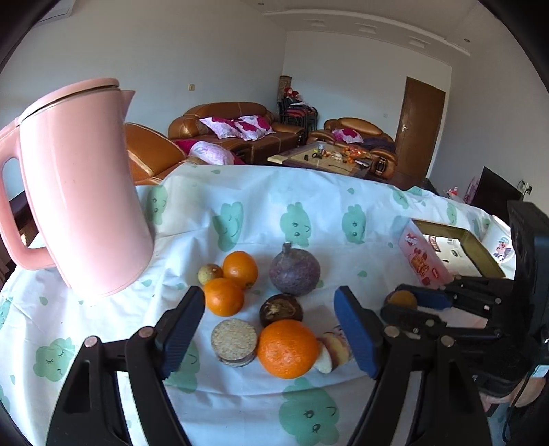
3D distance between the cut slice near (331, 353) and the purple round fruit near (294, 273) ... 8 centimeters
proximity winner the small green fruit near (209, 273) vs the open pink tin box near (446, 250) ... the small green fruit
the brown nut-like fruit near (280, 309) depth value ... 17 centimeters
